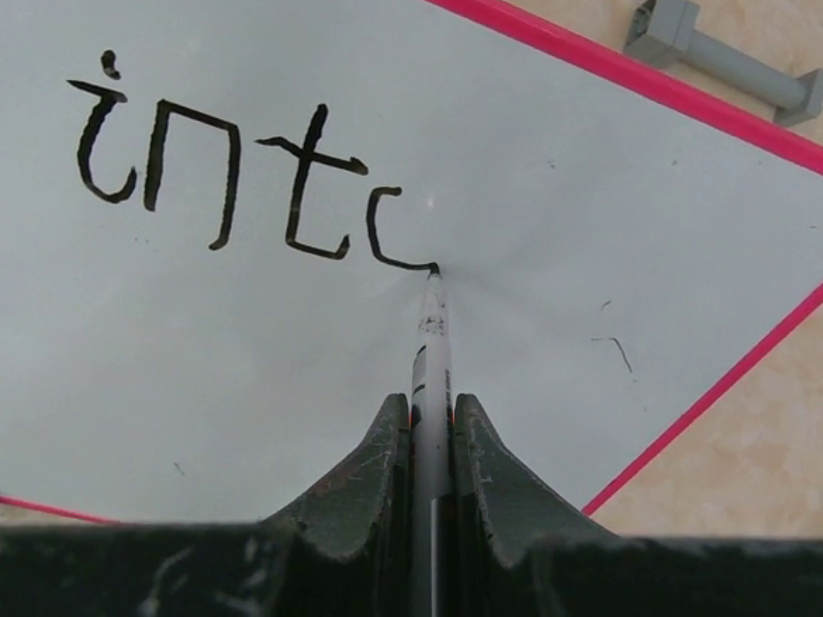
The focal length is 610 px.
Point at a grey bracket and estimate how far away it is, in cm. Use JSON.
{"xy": [663, 41], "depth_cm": 37.8}
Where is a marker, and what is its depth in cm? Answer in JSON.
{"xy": [431, 418], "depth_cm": 11.6}
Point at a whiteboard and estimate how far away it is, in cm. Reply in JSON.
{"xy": [132, 364], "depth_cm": 22.6}
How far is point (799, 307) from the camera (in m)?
0.19
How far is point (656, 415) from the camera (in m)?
0.23
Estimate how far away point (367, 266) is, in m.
0.19
